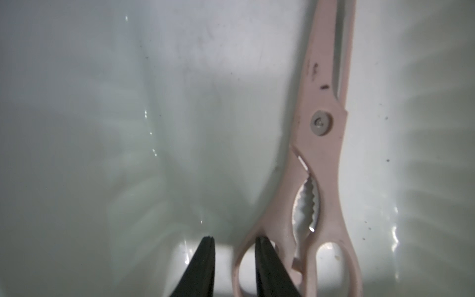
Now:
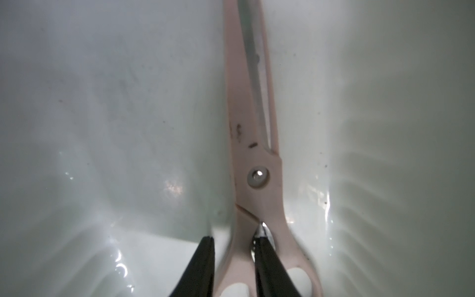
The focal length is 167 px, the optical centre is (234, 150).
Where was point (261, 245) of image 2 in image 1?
on the gripper
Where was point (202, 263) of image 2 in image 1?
on the gripper
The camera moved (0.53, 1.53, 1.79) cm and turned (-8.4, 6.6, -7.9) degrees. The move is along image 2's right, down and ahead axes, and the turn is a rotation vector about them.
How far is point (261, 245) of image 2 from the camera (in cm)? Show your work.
Same point in image 1: it moves with the camera, so can't triangulate
Depth ~ 8.4 cm
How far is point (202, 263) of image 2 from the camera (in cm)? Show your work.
Same point in image 1: it moves with the camera, so can't triangulate
Depth ~ 7.2 cm
